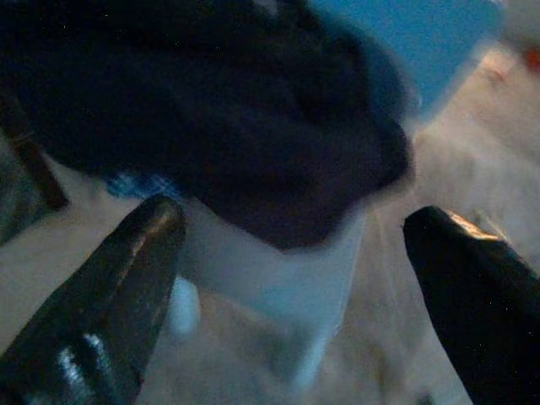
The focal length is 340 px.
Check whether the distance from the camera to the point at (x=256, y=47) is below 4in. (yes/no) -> No.
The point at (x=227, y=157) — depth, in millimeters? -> It's about 181mm away.
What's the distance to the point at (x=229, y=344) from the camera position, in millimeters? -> The point at (x=229, y=344) sits about 706mm away.
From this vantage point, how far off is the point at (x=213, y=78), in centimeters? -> Close to 19cm.
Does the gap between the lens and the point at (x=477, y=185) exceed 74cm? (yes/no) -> Yes.
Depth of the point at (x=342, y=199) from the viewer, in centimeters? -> About 23cm.
